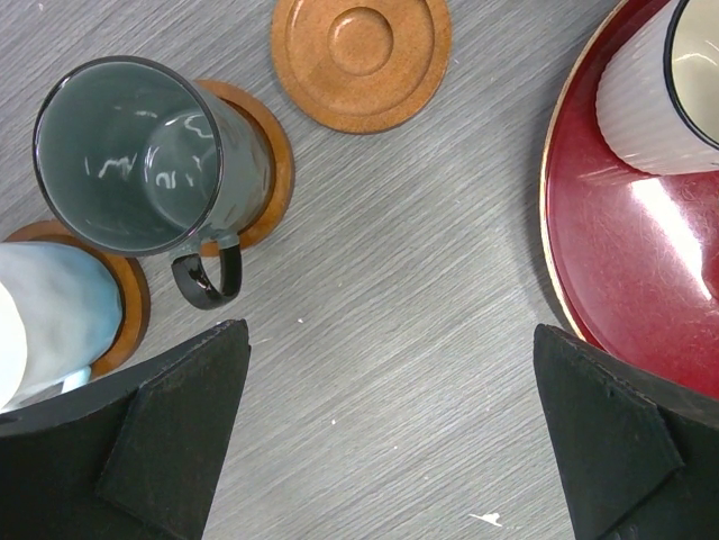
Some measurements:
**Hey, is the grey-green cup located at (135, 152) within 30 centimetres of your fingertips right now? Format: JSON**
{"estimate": true}

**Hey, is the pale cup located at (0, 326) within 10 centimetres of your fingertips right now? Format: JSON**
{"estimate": false}

